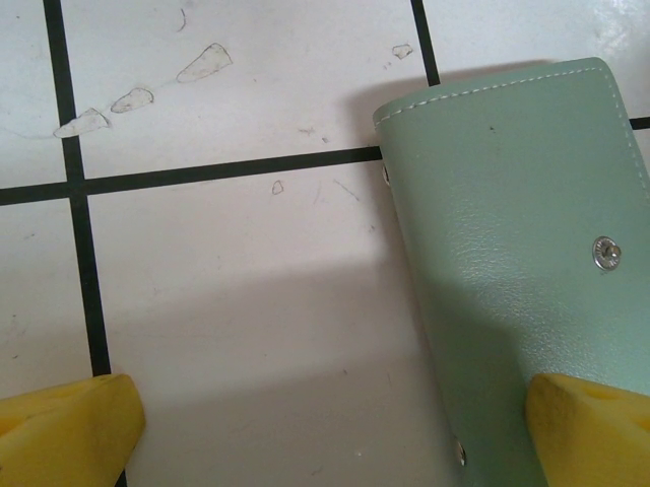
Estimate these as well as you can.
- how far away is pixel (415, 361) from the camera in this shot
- I'd say 108 millimetres.
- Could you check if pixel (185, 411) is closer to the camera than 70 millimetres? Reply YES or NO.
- NO.
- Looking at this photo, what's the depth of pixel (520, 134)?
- I'd estimate 99 millimetres.
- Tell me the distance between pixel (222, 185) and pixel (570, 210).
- Roughly 88 millimetres.
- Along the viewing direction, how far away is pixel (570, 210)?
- Somewhere near 100 millimetres.
